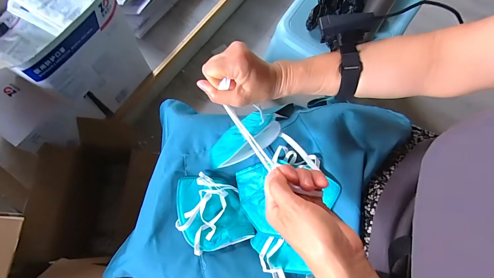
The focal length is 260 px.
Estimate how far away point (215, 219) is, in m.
0.405
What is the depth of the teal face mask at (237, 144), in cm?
39.6
